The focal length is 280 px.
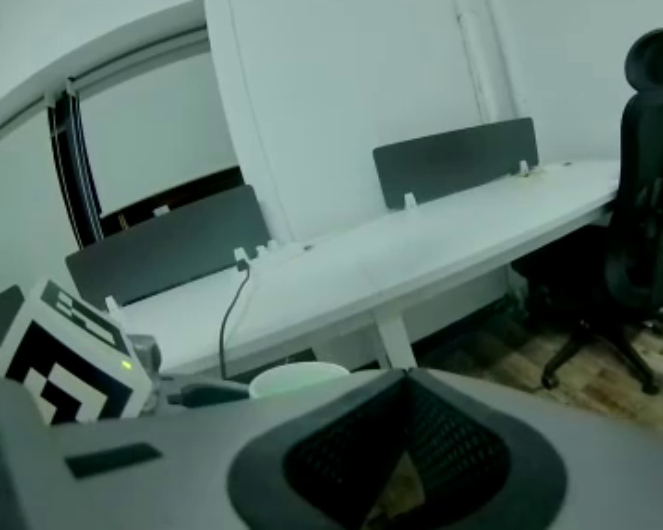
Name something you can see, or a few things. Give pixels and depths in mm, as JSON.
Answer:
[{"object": "black office chair", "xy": [647, 200], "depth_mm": 471}]

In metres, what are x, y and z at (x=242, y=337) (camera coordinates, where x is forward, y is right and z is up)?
(0.481, -0.150, -0.120)

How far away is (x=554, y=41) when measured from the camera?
73.7 centimetres

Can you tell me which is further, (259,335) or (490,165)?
(490,165)

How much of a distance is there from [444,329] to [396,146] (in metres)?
0.92

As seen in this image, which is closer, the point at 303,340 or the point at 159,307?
the point at 303,340

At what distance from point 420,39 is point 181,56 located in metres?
1.04

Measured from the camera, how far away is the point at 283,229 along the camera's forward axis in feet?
3.54

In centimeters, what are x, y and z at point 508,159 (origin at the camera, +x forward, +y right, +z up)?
(99.2, 75.3, 45.7)

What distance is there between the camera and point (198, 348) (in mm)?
495

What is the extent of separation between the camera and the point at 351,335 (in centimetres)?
124.0

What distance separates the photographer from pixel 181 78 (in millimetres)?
1040

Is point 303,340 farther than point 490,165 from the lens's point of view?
No

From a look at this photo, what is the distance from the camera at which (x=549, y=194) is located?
0.61 m

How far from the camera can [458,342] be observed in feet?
4.30

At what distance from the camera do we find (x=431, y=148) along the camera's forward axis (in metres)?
0.95

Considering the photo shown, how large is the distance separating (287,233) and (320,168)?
0.27 metres

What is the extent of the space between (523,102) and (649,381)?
1308 millimetres
